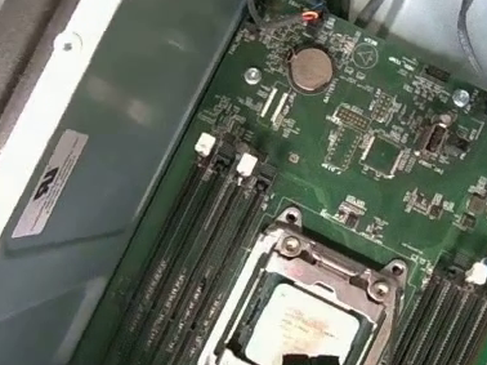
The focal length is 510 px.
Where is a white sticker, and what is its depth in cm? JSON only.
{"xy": [52, 182], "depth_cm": 13.2}
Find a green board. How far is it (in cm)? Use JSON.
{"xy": [343, 143], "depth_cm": 24.5}
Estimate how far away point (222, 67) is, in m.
0.245
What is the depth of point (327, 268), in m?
0.236
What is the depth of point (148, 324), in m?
0.238
